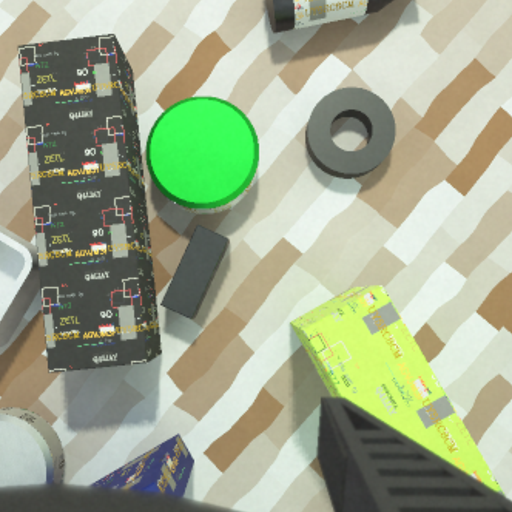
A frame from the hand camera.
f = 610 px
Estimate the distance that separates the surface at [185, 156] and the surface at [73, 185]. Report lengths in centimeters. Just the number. 9
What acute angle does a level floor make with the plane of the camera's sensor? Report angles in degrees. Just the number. 4
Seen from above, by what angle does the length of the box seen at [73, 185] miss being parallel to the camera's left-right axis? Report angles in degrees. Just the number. 84
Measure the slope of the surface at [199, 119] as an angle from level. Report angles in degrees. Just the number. 0
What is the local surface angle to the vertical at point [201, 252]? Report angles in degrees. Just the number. 90
